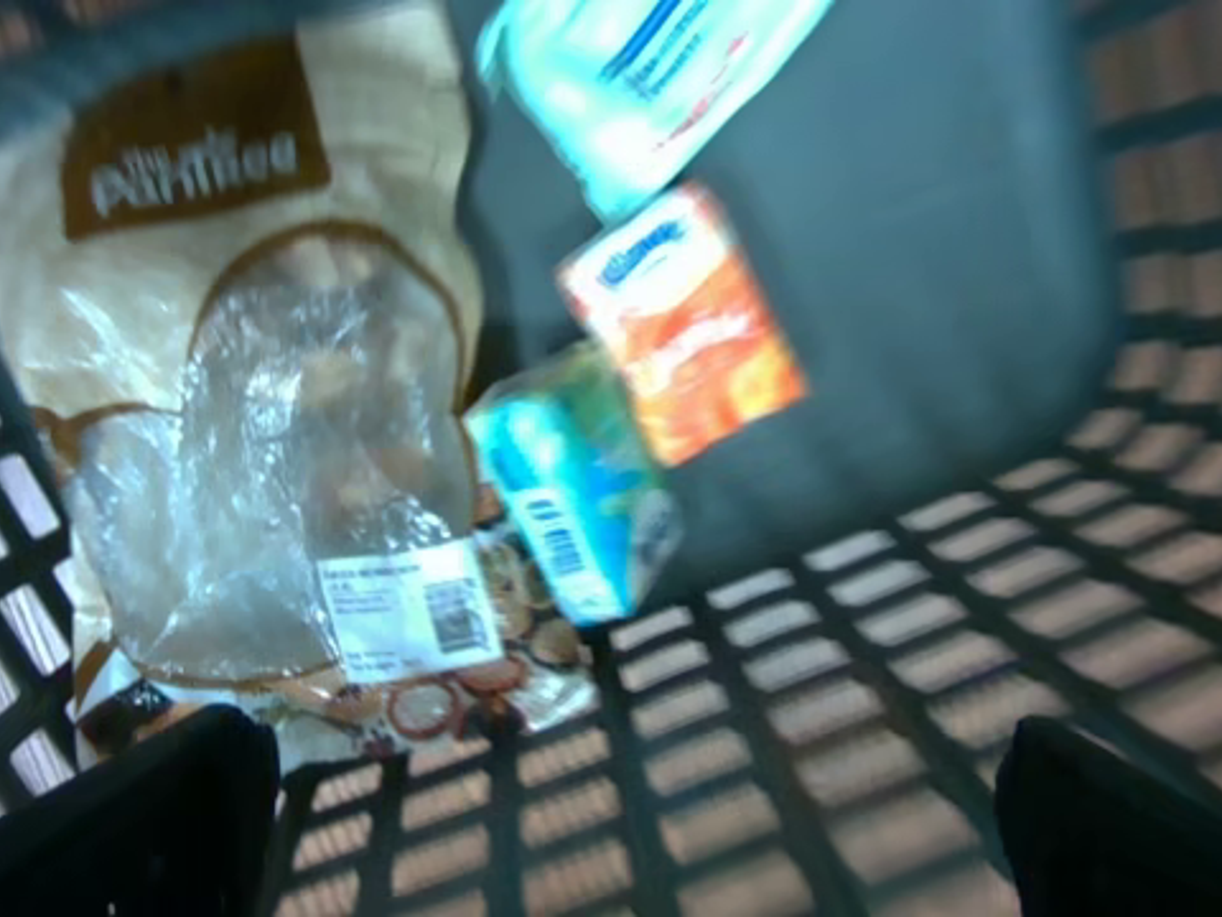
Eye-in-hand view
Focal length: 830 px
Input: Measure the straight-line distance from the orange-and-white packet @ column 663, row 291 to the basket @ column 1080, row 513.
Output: 147 mm
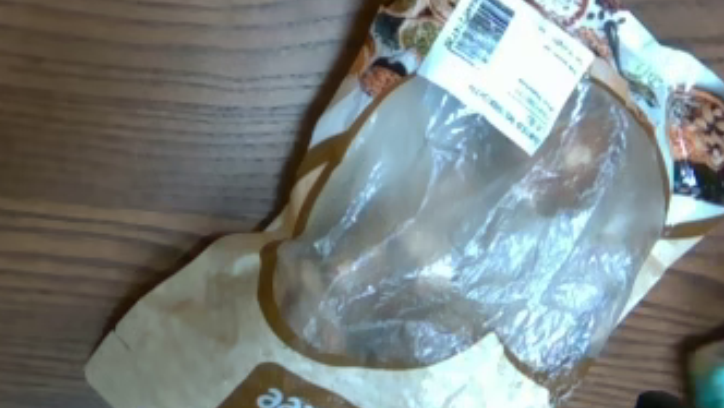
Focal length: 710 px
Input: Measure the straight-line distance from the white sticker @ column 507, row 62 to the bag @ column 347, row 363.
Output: 105 mm
